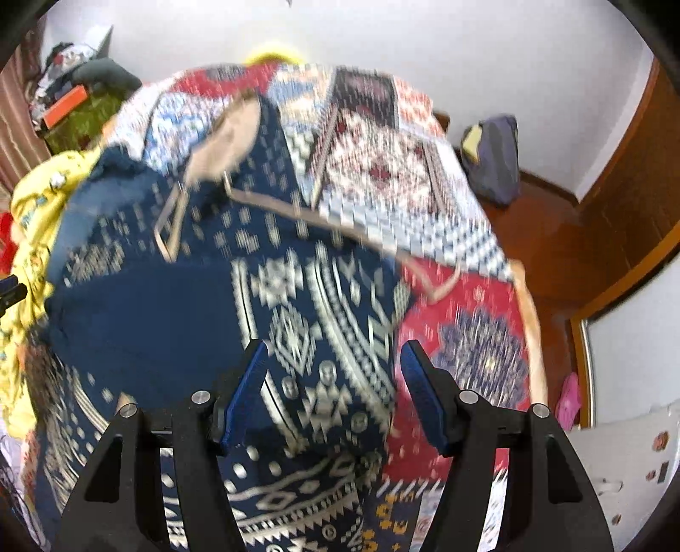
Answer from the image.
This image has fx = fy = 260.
From the camera, the surface at <263, 72> is more distant than the patchwork bedspread at <476, 340> by 25.7 cm.
The picture puts the navy patterned garment at <323, 323> at a depth of 19.0 cm.
From the patchwork bedspread at <476, 340> to the surface at <390, 236> it is 13.5 cm.
In this image, the depth of the surface at <308, 444> is roughly 15.8 cm.
The navy patterned garment at <323, 323> lies at a distance from the surface at <147, 241> of about 21.4 cm.
The distance of the surface at <308, 444> from the surface at <263, 72> is about 70.4 cm.
